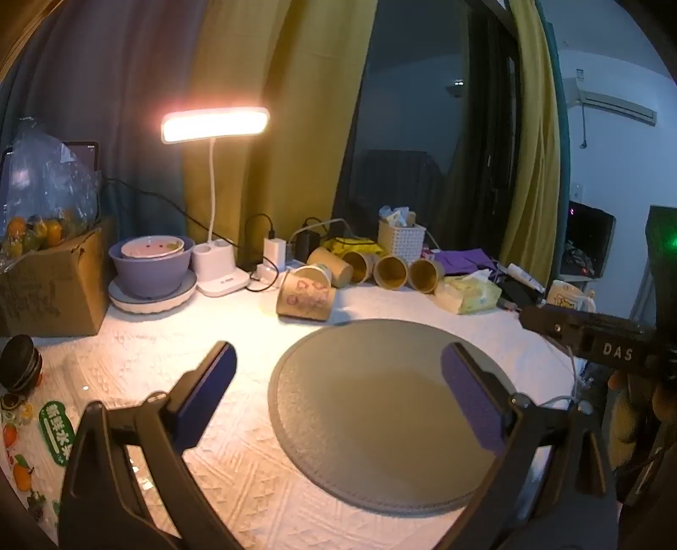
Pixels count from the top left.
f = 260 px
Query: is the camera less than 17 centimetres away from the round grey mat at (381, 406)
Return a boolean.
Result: false
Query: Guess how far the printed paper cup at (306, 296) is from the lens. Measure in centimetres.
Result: 38.2
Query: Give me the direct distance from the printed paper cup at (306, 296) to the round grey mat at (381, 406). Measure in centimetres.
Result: 19.6
